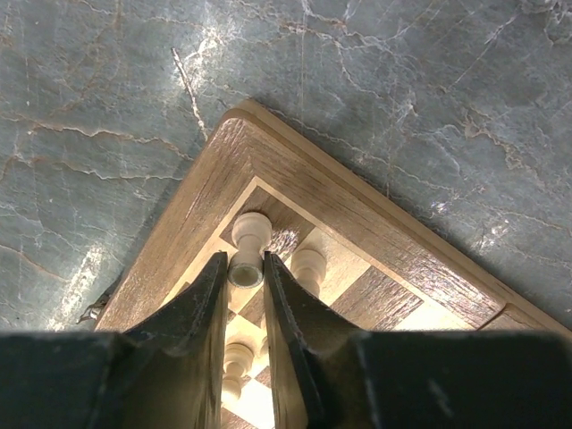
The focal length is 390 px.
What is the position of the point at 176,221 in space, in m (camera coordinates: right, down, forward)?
(-0.049, 0.003, 0.168)

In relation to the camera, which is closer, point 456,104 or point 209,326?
point 209,326

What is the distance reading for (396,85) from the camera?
0.16 m

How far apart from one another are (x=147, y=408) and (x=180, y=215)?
13.0 cm

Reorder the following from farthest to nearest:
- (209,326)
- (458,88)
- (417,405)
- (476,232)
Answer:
(476,232) → (458,88) → (209,326) → (417,405)

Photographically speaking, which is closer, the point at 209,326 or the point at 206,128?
the point at 209,326

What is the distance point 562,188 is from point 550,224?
0.02 meters

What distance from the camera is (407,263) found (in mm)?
167

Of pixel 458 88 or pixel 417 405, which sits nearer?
pixel 417 405

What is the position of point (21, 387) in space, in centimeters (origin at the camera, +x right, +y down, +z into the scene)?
(-2.2, 1.4, 3.0)

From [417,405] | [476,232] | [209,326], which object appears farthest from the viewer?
[476,232]

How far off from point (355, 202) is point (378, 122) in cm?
3.8

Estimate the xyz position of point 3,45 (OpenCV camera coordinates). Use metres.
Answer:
(-0.130, -0.078, 0.164)

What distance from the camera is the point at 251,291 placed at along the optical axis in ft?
0.59

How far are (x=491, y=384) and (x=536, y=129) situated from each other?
16.6 cm

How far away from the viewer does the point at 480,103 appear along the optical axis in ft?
0.54

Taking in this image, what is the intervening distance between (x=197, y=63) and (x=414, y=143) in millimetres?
100

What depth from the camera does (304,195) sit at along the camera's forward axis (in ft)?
0.52

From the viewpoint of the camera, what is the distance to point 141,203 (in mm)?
194

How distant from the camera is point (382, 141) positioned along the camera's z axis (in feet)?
0.57

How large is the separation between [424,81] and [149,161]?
12.8 cm

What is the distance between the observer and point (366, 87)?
0.16 metres

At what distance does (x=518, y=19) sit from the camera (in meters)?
0.15
